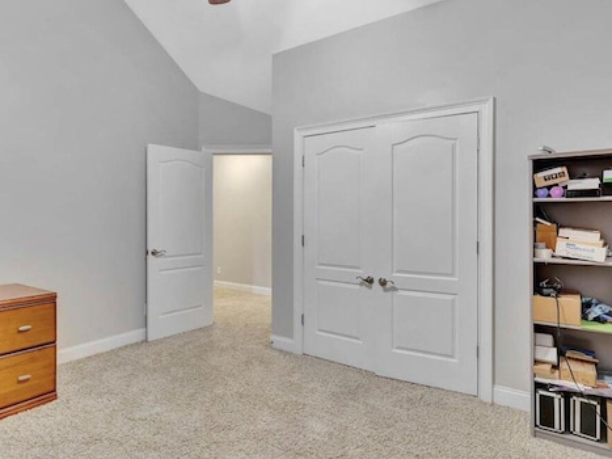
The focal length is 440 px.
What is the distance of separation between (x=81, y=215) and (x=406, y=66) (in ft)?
9.79

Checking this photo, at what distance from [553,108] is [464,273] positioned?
1.19m

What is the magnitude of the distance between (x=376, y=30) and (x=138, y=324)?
345 centimetres

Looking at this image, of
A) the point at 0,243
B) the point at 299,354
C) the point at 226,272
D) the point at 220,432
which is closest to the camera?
the point at 220,432

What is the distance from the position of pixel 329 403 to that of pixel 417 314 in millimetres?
927

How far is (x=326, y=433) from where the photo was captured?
254 cm

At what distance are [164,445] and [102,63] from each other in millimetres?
3260

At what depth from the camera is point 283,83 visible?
4.05 m

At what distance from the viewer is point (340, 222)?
12.2 ft

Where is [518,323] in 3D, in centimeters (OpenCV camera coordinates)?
(139, 61, 288)

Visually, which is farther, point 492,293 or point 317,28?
point 317,28

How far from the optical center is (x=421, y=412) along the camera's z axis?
2.82m

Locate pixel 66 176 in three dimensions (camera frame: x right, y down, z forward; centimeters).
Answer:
(-203, -45, 373)

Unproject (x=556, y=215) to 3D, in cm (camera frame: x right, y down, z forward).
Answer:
(154, -8, 271)

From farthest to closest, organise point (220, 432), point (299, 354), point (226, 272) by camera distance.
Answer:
point (226, 272) > point (299, 354) > point (220, 432)

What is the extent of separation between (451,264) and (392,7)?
1.97 meters

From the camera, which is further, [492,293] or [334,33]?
[334,33]

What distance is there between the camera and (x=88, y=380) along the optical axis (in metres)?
3.32

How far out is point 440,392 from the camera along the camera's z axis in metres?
3.12

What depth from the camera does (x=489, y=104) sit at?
294 cm

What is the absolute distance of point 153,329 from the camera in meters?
4.38

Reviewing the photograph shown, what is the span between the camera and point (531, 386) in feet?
8.18
